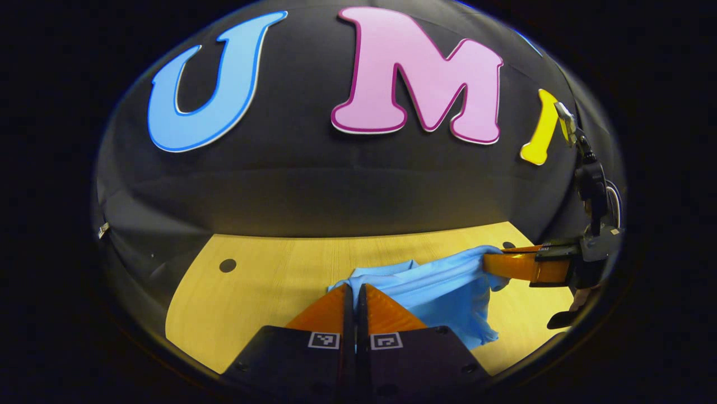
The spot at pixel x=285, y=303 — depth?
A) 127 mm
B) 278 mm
B)
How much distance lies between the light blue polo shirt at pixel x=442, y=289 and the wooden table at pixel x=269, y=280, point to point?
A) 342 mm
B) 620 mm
A)
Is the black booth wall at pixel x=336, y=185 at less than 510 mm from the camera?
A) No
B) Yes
B)
